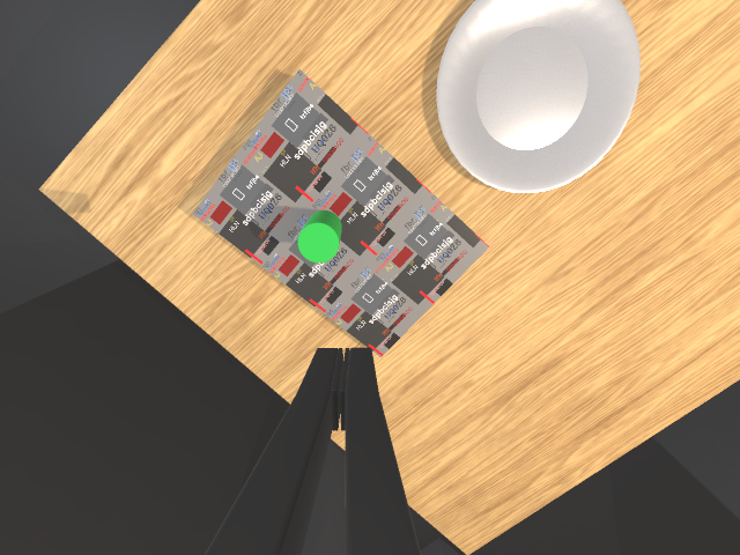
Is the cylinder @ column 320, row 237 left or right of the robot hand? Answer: Left.
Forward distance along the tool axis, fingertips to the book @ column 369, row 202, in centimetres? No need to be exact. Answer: ~24 cm.
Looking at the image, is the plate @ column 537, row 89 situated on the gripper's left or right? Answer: Right.
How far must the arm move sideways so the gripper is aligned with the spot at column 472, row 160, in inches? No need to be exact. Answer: Right 4 in.
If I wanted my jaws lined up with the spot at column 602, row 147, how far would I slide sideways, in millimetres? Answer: Right 228 mm.
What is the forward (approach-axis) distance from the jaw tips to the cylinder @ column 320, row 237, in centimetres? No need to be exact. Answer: ~18 cm.
